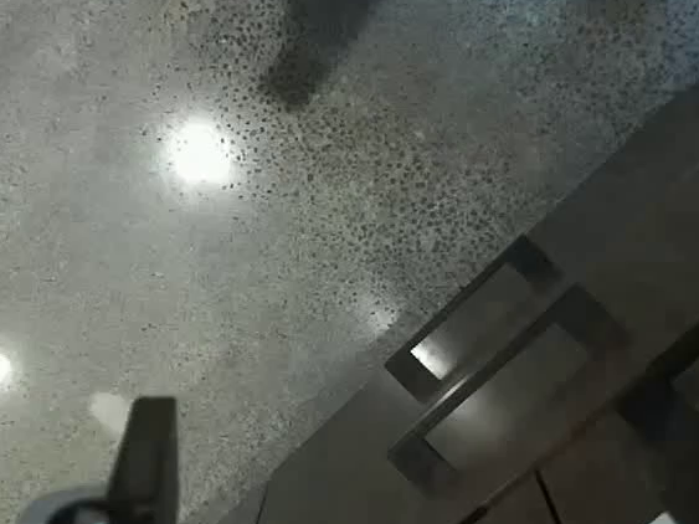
- Need to know the nearer one: the surface at (642, 137) or the surface at (663, 289).
- The surface at (663, 289)
- How far off is the surface at (368, 221) from whoever took this picture? I need it in m.
- Roughly 1.28 m
- How far off is the surface at (353, 21) from whoever took this picture? I need it in m.
- Roughly 1.23 m
- From where this photo was taken, how far away is the surface at (529, 20)? I need it in m.
- Roughly 1.22 m
